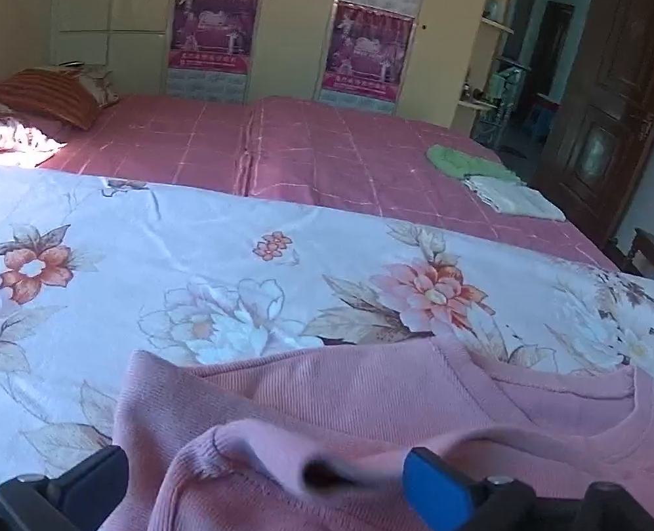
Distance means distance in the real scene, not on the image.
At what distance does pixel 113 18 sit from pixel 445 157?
1.674m

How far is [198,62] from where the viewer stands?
2.188 meters

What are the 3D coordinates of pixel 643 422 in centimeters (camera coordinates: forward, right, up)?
(28.4, 23.1, -10.0)

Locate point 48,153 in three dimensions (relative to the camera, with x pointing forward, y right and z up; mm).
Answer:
(1157, -742, 332)

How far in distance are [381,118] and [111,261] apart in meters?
1.716

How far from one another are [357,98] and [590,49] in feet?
6.379

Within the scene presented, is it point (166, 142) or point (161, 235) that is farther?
point (166, 142)

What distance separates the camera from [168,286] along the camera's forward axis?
0.298 metres

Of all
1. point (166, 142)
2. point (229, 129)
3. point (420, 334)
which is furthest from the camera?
point (229, 129)

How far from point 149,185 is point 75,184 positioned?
0.067 m

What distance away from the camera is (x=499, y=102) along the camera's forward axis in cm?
417.3

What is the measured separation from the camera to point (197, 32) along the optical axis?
2109 mm

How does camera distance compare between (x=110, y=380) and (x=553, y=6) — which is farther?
(x=553, y=6)

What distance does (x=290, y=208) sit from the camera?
41.3 centimetres

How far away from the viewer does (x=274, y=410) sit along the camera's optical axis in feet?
0.743

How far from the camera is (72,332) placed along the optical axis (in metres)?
0.244

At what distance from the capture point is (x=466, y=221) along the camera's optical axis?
1144 mm

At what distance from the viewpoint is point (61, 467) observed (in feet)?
0.578

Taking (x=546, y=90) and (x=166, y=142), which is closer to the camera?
(x=166, y=142)

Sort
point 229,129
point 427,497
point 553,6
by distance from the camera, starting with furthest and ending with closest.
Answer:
point 553,6 → point 229,129 → point 427,497

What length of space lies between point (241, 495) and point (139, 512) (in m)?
0.042

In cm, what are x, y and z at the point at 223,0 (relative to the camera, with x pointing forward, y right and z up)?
(204.9, -44.5, 127.7)

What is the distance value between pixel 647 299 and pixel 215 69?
220.3cm
